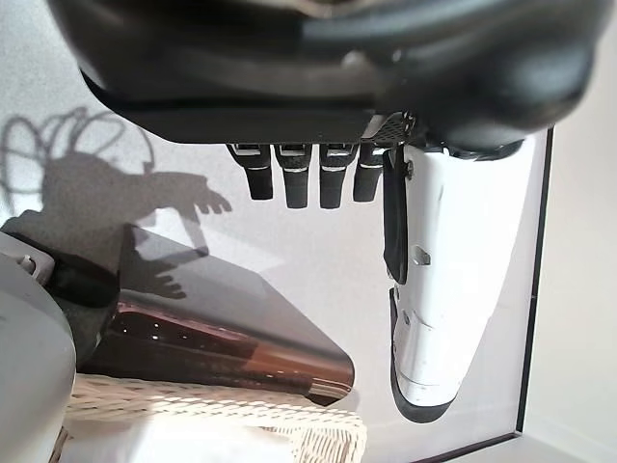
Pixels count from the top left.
Question: How do pixel (368, 221) and pixel (288, 222) compare, which is closer to the camera?
Answer: Pixel (288, 222)

Question: the camera and pixel (183, 225) more than 43 cm apart?
Answer: Yes

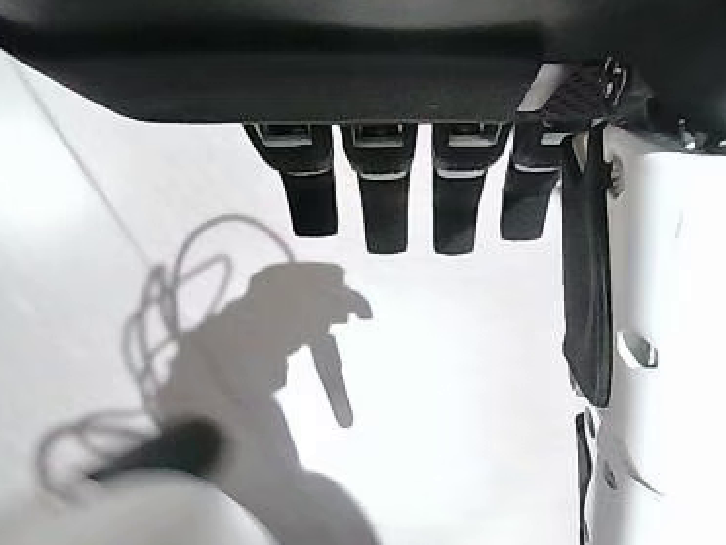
Question: the camera and pixel (43, 194) more than 56 cm apart?
Answer: No

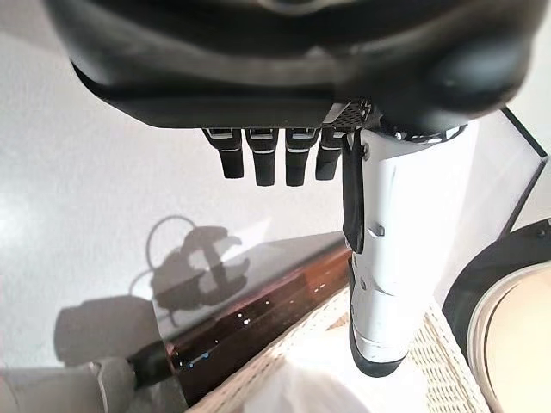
Question: the camera and pixel (142, 342) more than 100 cm apart?
Answer: No

